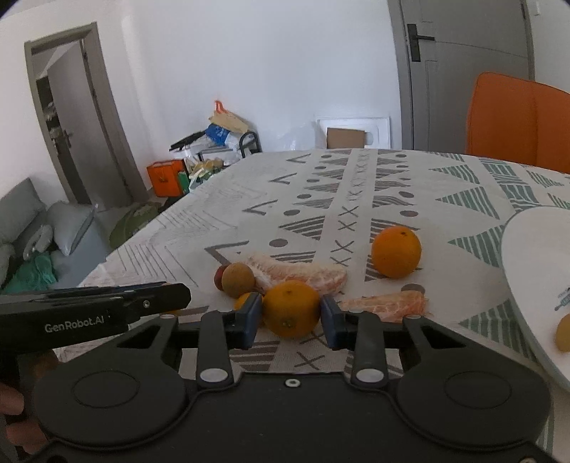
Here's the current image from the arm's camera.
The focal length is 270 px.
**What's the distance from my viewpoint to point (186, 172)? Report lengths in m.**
2.10 m

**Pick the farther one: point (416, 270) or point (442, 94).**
Point (442, 94)

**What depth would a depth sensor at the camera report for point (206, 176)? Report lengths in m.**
1.76 m

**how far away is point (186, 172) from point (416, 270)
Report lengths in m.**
2.22 m

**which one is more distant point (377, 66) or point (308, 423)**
Point (377, 66)

